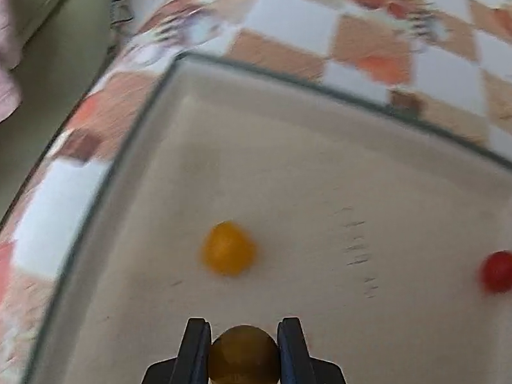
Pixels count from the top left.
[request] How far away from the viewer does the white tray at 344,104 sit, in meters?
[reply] 0.190 meters.
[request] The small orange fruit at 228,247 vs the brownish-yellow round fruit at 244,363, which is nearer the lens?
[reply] The brownish-yellow round fruit.
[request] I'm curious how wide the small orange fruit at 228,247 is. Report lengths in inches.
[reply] 0.9 inches.
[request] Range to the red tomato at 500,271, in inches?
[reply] 6.8 inches.
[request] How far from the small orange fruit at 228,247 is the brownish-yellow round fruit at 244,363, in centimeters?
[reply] 6.4 centimeters.
